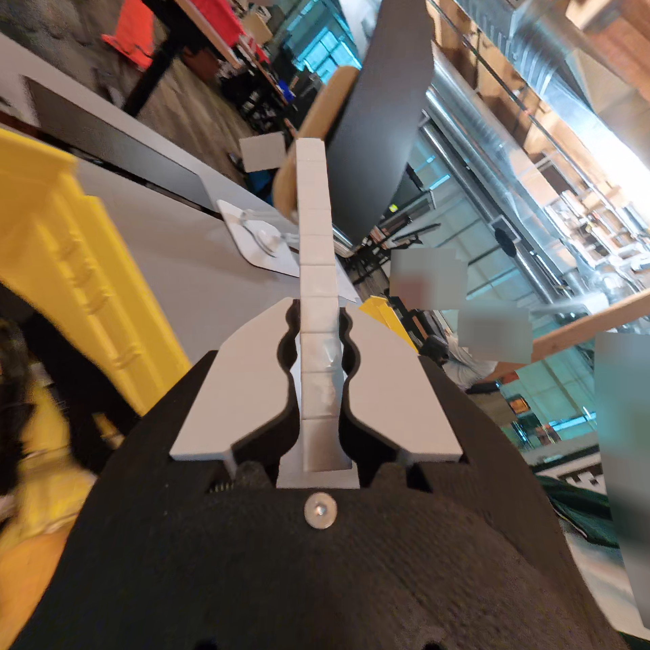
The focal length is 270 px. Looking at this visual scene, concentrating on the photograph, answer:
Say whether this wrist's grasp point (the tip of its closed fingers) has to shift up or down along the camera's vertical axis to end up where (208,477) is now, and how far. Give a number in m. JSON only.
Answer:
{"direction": "down", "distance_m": 0.042}

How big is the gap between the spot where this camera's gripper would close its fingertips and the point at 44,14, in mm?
2865

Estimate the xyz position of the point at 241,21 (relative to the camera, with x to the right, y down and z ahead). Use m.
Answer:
(-1.001, -3.658, 3.283)

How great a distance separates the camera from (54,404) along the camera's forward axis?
19.4cm

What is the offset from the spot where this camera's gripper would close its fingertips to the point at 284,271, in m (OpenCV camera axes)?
(-0.094, -0.118, 0.504)

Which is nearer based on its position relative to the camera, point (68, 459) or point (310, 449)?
point (310, 449)

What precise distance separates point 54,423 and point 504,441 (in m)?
0.265

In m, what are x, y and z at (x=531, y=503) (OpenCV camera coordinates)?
(0.041, 0.036, 0.055)

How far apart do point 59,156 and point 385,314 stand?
91.0cm

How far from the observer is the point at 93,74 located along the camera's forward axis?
66.56 inches

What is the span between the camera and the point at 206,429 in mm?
69

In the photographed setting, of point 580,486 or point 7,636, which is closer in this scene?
point 7,636

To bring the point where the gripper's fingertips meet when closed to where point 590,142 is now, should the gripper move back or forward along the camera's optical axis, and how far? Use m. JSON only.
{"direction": "forward", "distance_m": 2.141}

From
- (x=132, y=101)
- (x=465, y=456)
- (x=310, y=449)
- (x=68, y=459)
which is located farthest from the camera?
(x=132, y=101)

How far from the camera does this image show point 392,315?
0.982 meters

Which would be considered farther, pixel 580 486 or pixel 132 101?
pixel 132 101

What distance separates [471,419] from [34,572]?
0.759 feet

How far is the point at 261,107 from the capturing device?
4.180m

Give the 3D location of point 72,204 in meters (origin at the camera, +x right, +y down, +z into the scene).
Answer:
(-0.179, -0.085, 0.193)

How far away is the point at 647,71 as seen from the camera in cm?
238.3

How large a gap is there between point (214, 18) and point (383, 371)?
1.967 metres

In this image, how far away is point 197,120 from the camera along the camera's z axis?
2663mm

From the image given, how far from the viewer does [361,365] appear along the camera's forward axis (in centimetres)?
8.9

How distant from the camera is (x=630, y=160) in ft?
6.746

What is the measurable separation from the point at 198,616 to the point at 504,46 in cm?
394.2

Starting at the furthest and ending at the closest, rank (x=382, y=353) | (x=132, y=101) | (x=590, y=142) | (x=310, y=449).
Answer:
(x=590, y=142) > (x=132, y=101) > (x=310, y=449) > (x=382, y=353)

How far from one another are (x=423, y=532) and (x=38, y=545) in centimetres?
22.0
